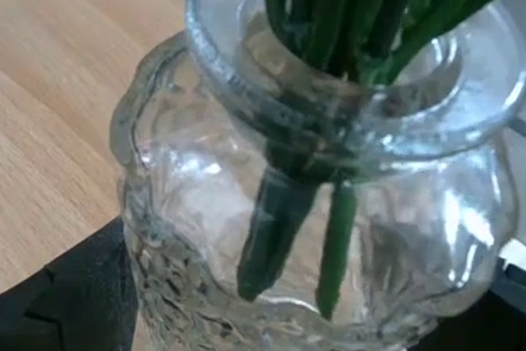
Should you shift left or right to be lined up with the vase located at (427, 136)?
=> right
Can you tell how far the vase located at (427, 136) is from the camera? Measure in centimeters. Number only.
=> 5.7
